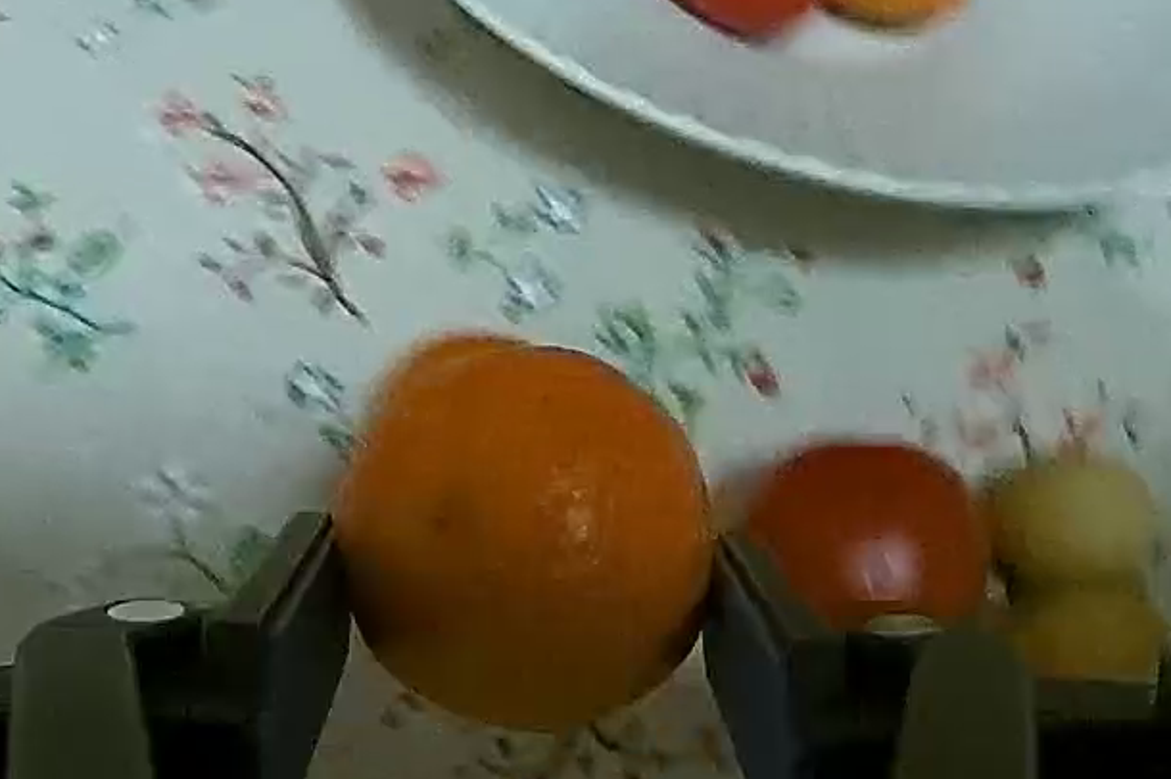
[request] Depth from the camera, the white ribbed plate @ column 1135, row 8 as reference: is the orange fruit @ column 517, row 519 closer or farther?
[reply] Closer.
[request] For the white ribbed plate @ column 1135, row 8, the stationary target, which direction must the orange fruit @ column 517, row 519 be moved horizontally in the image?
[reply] Right.
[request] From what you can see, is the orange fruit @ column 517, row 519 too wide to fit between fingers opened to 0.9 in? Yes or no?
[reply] Yes.
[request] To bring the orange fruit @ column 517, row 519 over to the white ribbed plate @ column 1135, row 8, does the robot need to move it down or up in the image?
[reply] Up.
